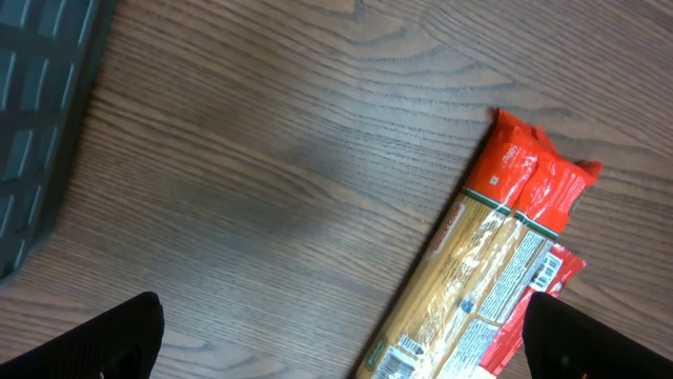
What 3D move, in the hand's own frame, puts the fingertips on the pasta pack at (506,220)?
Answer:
Right 12.3 centimetres, down 5.6 centimetres, forward 14.3 centimetres
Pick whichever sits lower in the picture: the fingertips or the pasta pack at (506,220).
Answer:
The fingertips
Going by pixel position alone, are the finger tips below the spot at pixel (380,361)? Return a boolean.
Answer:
False
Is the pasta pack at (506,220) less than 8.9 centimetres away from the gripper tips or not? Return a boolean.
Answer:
False
